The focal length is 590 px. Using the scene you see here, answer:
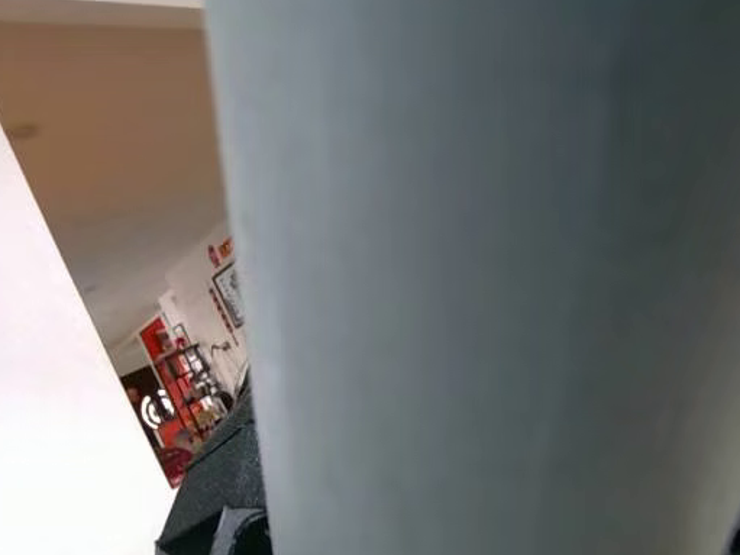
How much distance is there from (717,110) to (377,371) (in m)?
0.034

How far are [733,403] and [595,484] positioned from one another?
1.5 cm

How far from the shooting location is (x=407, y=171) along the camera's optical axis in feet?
0.150

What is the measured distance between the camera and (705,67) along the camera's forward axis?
0.042 metres

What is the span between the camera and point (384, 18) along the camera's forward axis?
0.043 metres

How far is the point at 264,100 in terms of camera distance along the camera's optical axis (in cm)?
5.0

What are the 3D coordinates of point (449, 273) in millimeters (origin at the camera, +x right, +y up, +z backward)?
(6, 0, -48)

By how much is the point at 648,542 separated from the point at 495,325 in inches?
1.16

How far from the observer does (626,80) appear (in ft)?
0.136

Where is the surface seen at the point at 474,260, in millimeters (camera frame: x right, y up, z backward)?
(8, 1, -47)

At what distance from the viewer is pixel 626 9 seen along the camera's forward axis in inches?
1.59

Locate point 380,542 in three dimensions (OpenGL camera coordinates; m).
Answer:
(0.001, -0.027, -0.060)

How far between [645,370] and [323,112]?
34 millimetres

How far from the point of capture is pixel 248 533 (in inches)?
2.52

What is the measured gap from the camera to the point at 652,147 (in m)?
0.042

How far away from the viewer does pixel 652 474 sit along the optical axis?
0.054m

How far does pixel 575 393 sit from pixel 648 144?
0.021 meters

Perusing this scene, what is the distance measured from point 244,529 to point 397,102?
1.88 inches
